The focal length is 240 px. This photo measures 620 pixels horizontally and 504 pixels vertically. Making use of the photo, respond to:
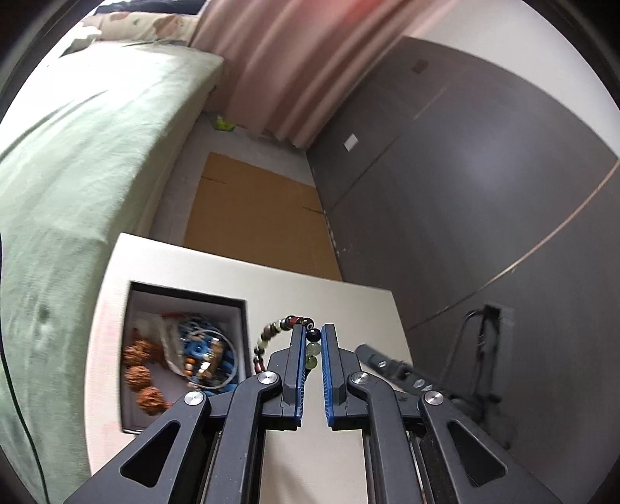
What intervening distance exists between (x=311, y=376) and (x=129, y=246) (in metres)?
0.25

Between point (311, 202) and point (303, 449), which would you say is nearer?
point (303, 449)

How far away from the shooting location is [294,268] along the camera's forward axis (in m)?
0.94

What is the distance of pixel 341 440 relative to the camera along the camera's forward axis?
0.22 meters

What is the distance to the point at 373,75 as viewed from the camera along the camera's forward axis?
1073 millimetres

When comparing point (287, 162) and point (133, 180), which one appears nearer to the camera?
point (133, 180)

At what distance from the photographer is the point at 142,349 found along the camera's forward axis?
135 mm

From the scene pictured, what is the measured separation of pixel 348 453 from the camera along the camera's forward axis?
21.6 centimetres

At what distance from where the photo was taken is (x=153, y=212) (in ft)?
1.80

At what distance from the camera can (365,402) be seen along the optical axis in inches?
2.74

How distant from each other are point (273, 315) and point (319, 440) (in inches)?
6.13

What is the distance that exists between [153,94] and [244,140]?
3.185ft

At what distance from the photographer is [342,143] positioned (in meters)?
1.24

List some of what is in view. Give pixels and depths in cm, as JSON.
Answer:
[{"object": "white table", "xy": [349, 306], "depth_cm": 34.9}]

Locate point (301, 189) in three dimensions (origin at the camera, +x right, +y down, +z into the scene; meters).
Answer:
(-0.060, -0.455, 1.300)

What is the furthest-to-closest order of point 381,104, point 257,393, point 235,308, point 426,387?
point 381,104
point 235,308
point 426,387
point 257,393

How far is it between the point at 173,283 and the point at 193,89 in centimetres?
66.2

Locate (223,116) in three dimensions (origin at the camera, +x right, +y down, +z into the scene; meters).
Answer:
(-0.548, -0.944, 1.186)
